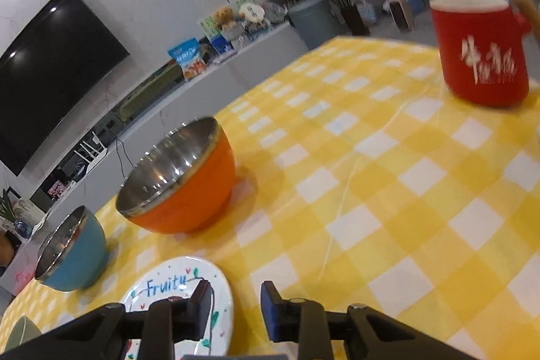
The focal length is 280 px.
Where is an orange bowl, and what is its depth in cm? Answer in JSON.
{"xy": [180, 182], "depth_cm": 20.3}
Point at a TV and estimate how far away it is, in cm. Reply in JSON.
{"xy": [41, 76], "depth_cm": 122.4}
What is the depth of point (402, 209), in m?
0.15
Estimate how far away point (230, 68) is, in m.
1.38
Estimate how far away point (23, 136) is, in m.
1.39
